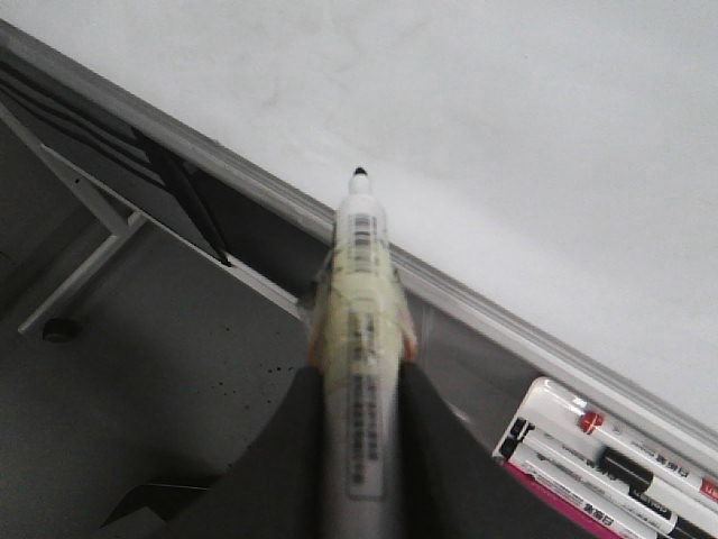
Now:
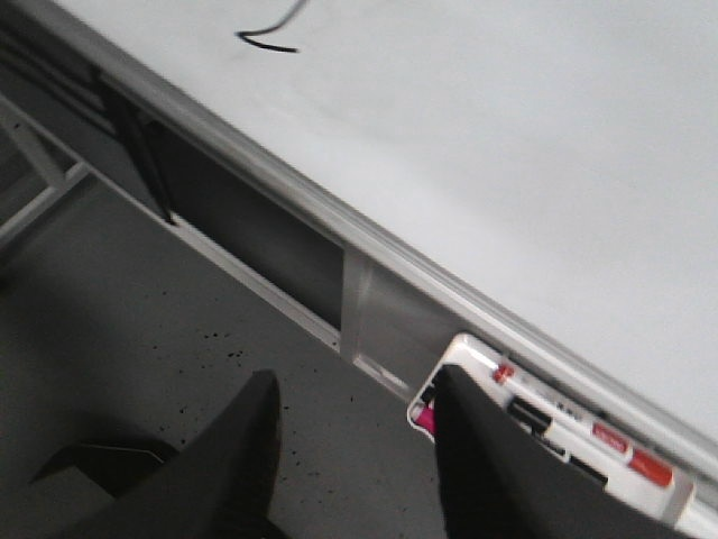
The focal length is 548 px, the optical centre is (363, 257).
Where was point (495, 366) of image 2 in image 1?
[581, 413]
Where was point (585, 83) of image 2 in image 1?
[673, 100]
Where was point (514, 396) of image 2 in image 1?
[605, 448]
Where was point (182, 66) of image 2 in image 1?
[215, 118]
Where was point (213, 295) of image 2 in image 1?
[274, 329]
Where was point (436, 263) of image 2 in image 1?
[504, 313]
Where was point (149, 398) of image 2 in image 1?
[218, 436]
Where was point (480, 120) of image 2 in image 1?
[544, 152]
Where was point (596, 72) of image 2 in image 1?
[686, 86]
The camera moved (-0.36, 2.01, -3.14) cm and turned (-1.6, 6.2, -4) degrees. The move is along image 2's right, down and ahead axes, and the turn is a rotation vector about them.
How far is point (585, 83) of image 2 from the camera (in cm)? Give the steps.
Match in image 1: (673, 100)
Lens distortion: small
Corrected for the turn = (673, 100) rotated by (1.6, -6.2, 4) degrees = (611, 111)
Disparity in y = 111 - 83 = 28 px
Pixels from centre = 111 - 257 = -146 px
Depth = (focal length × move down - pixels from centre × move ahead) / disparity = (548 × 2.01 - (-146) × (-3.14)) / 28 = (1101.48 - 458.44) / 28 = 643.04 / 28 = 23.0 cm
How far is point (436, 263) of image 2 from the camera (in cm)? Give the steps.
Match in image 1: (504, 313)
Lens distortion: small
Corrected for the turn = (504, 313) rotated by (1.6, -6.2, 4) degrees = (438, 304)
Disparity in y = 304 - 263 = 41 px
Pixels from centre = 304 - 257 = 47 px
Depth = (focal length × move down - pixels from centre × move ahead) / disparity = (548 × 2.01 - 47 × (-3.14)) / 41 = (1101.48 - (-147.58)) / 41 = 1249.06 / 41 = 30.5 cm
